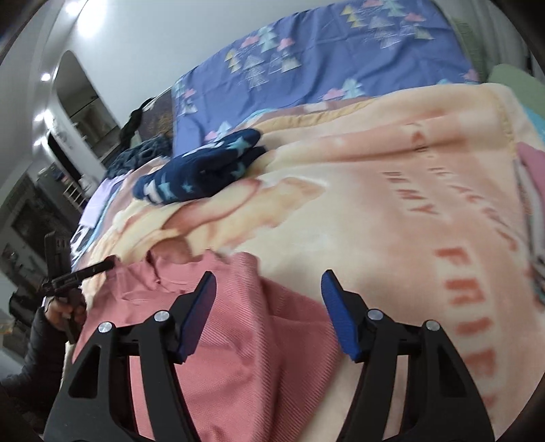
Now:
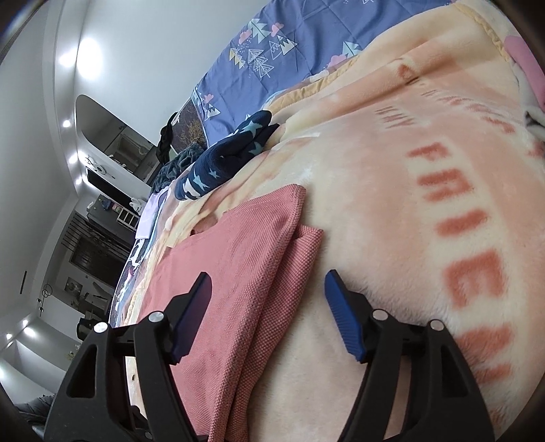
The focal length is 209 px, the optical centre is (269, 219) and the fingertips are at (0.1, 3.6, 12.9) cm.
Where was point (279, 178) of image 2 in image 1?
[286, 231]
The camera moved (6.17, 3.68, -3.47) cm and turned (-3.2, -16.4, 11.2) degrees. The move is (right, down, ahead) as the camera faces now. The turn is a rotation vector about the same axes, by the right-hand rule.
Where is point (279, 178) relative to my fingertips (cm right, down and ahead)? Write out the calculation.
In image 1: (286, 231)
Lens distortion: small
With the camera's turn undone = (286, 231) rotated by (3.2, 16.4, -11.2) degrees = (350, 210)
Disparity in x = 350 − 279 = 71 px
Pixels from centre = 350 − 269 = 81 px
Depth = (focal length × move right − pixels from centre × move ahead) / disparity = (209 × 6.17 − 81 × (-3.47)) / 71 = (1289.53 − (-281.07)) / 71 = 1570.6 / 71 = 22.1 cm
Right of the camera = (x − centre x) × depth / focal length = (279 − 269) × 22.1 / 209 = 1.1 cm
Down from the camera = (y − centre y) × depth / focal length = (178 − 219) × 22.1 / 209 = -4.3 cm
From the fingertips = (right, down, depth) − fingertips = (1.1, -4.3, 22.1) − (0.1, 3.6, 12.9) = (1.0, -7.9, 9.2) cm
Between the fingers? no
